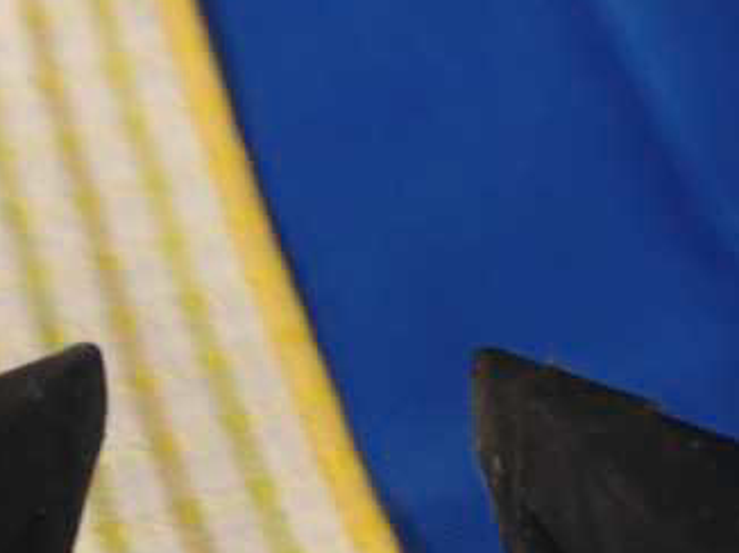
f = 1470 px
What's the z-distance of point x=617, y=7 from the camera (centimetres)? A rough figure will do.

about 32 cm

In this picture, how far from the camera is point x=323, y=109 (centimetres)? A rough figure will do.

about 30 cm

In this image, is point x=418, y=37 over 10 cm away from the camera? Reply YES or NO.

YES

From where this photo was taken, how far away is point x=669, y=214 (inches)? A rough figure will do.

about 12 in

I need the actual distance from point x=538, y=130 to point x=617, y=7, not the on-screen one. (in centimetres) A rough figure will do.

about 4 cm

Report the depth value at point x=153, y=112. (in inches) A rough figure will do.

about 12 in

